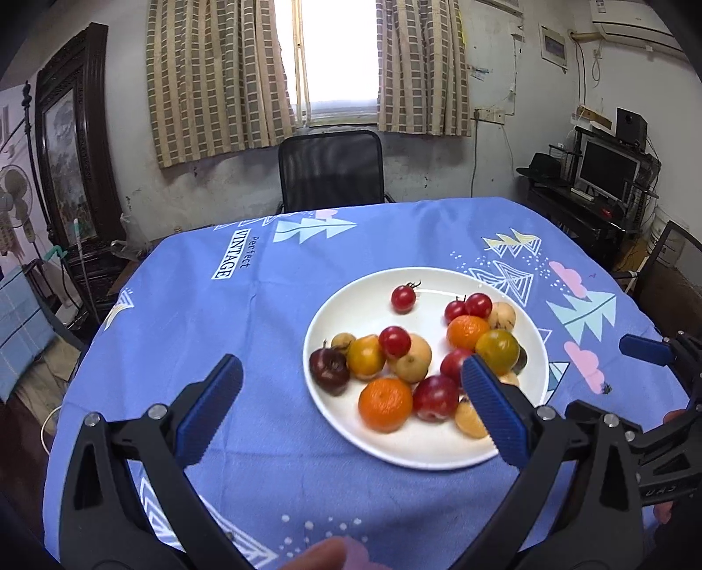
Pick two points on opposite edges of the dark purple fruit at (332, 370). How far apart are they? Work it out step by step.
Real span ~ 3.4 cm
Edges: (311, 376), (348, 367)
Span in pixels = sqrt((348 - 311)**2 + (376 - 367)**2) = 38 px
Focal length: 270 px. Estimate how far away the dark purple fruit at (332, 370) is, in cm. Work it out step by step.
Distance = focal length * real span / span in pixels = 270 * 3.4 / 38 = 24.2 cm
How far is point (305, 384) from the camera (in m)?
0.26
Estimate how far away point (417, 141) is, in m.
1.22
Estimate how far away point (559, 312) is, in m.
0.30
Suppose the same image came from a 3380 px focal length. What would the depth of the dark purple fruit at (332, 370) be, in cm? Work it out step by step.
Distance = focal length * real span / span in pixels = 3380 * 3.4 / 38 = 302.4 cm
